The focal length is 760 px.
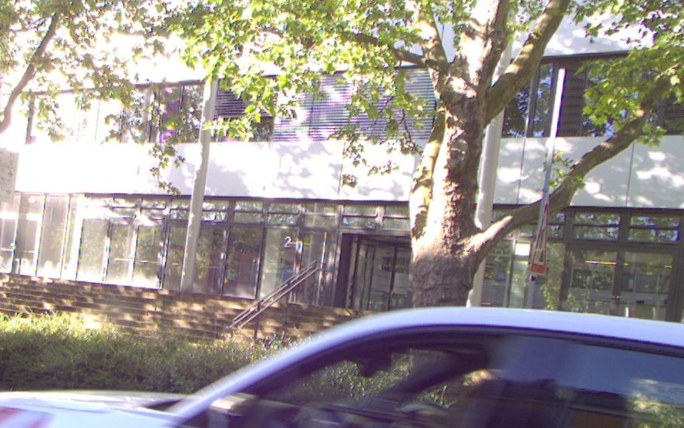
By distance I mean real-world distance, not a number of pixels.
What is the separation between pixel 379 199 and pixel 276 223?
391cm

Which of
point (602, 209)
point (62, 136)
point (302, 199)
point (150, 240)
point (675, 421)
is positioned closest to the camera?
point (675, 421)

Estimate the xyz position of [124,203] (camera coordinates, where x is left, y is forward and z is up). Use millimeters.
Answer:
(8521, 29329, 466)

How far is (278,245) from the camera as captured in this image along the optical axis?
24672 mm

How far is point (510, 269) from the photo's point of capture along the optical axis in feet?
71.4

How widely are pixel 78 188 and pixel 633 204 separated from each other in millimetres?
17773

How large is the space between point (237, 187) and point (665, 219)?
1252 centimetres

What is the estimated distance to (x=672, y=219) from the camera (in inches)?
950

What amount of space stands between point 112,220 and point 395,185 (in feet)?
33.9

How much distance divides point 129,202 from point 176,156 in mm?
17134

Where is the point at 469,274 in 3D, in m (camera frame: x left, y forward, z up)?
(-1.39, 8.97, -0.68)

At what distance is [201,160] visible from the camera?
20446 millimetres

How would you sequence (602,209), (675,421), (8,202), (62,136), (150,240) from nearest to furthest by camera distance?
(675,421), (8,202), (62,136), (602,209), (150,240)

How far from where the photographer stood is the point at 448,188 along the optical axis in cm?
910

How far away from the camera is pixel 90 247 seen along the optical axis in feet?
89.6

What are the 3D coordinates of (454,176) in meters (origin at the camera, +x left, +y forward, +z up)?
(-1.21, 9.07, 0.39)

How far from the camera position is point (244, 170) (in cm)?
2442

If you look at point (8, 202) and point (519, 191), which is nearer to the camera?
point (8, 202)

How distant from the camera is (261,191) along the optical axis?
24081 millimetres

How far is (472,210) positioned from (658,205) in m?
12.4

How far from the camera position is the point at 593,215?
2483cm

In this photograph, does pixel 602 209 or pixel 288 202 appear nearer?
pixel 602 209
